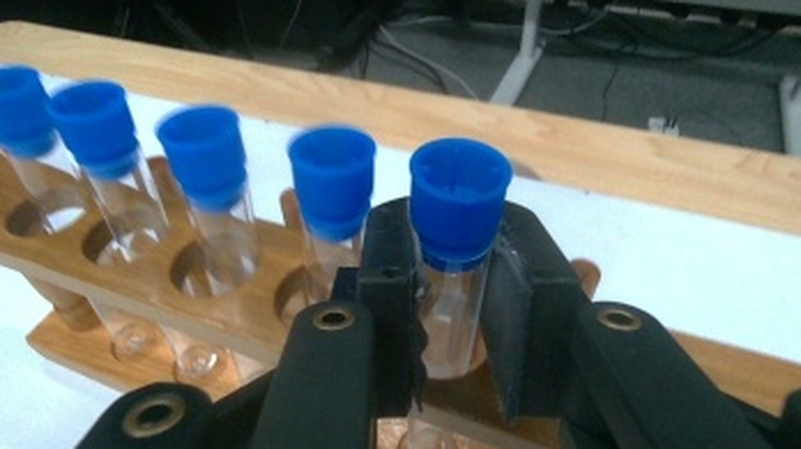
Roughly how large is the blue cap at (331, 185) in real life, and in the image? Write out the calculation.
Actual size ≈ 2.0 cm
Endpoints: (331, 125), (331, 240)
Size in the image = 240 - 125 = 115 px
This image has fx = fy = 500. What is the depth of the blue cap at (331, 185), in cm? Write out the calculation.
Depth = focal length × actual size / size in the image = 500 × 2.0 / 115 = 8.7 cm
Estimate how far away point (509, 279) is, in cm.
7.7
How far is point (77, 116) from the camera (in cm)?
10.6
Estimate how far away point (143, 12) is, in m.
1.38
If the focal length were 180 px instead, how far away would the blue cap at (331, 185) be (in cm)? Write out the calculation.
Depth = focal length × actual size / size in the image = 180 × 2.0 / 115 = 3.1 cm
